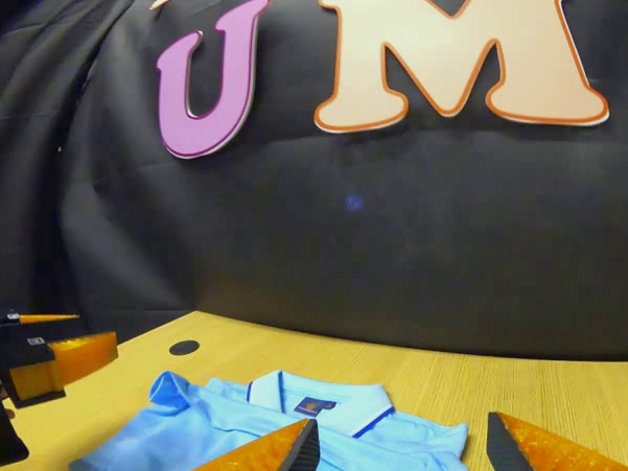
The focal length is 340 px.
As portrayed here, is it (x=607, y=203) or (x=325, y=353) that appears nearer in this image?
(x=607, y=203)

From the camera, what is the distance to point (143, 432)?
29.5 cm

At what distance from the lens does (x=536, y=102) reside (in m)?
0.304

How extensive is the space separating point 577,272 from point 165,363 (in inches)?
24.27

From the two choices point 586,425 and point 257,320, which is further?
point 257,320

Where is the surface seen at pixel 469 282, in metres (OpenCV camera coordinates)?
(0.196, 0.066, 0.386)

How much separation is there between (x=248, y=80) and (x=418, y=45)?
24.9 centimetres

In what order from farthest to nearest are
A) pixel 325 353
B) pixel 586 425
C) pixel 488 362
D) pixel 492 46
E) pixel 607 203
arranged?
pixel 325 353 → pixel 488 362 → pixel 492 46 → pixel 607 203 → pixel 586 425

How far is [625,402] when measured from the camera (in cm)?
20.2

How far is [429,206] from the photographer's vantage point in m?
0.391

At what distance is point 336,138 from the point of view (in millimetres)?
428

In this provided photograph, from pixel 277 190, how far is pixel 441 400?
38.6 centimetres

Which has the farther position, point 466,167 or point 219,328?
point 219,328

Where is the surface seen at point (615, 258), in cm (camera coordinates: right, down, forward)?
(35.8, 1.8, 28.0)

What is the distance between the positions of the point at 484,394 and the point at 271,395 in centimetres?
25.5

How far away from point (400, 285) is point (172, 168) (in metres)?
0.468

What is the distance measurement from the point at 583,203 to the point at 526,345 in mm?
234

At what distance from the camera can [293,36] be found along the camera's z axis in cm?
43.2

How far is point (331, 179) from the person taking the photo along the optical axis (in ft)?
1.457

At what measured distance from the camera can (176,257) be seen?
25.01 inches

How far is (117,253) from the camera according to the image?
715 mm

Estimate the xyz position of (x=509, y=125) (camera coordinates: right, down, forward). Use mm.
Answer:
(216, -156, 325)

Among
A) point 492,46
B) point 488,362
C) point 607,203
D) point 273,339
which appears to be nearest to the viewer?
point 607,203
